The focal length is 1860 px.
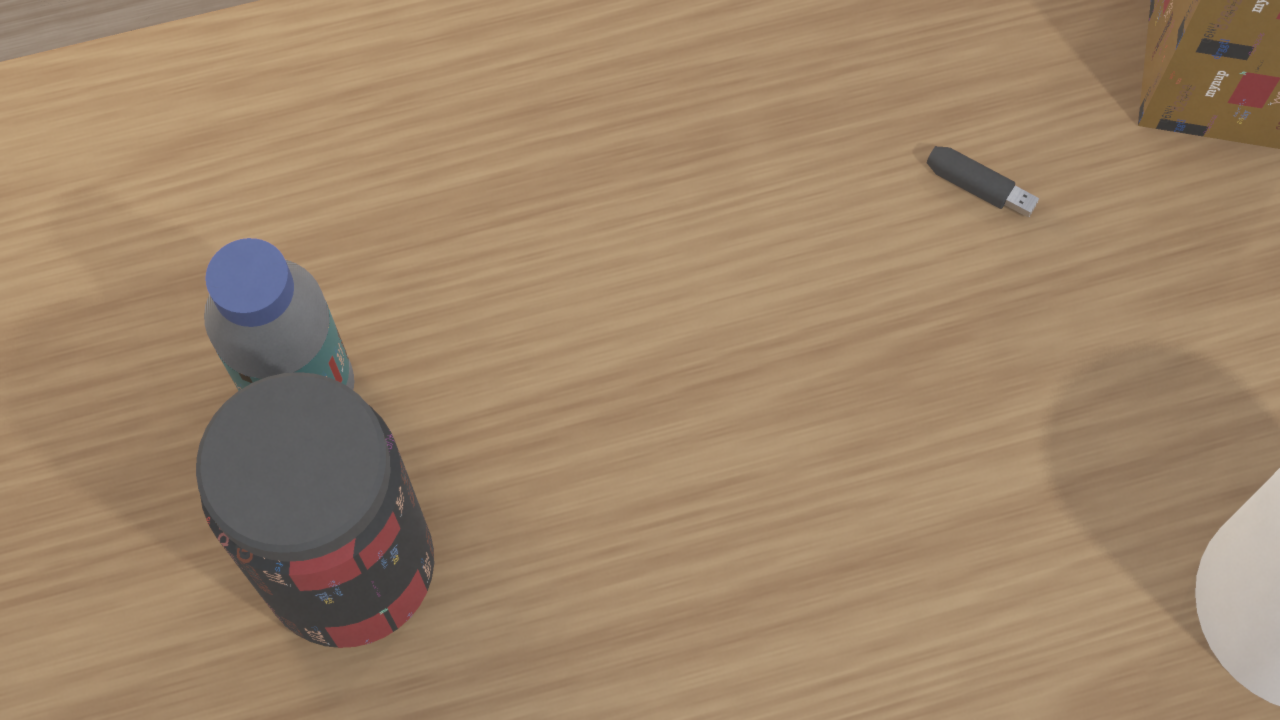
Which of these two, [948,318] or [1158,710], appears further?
[948,318]

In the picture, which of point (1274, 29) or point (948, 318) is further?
point (948, 318)

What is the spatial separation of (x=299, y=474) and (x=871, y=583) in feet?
0.810

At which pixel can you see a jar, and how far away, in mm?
[316,508], 620 mm

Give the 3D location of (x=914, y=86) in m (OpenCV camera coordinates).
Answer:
(0.123, -0.123, 0.833)

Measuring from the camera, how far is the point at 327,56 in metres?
0.840

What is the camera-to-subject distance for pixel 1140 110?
824mm

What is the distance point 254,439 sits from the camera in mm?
629

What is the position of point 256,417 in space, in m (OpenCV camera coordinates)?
(-0.131, 0.020, 0.632)

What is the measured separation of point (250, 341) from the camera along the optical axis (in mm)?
692

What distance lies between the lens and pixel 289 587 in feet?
2.128

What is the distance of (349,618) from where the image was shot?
2.276 ft

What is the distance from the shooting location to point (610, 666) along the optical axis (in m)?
0.736

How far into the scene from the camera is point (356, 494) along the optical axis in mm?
622

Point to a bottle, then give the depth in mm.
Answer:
(270,316), 681 mm

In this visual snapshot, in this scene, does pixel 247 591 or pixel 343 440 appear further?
pixel 247 591

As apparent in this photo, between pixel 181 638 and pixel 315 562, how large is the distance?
0.453ft

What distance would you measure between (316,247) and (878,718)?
31.0 centimetres

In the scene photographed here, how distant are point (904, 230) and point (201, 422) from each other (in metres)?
0.311
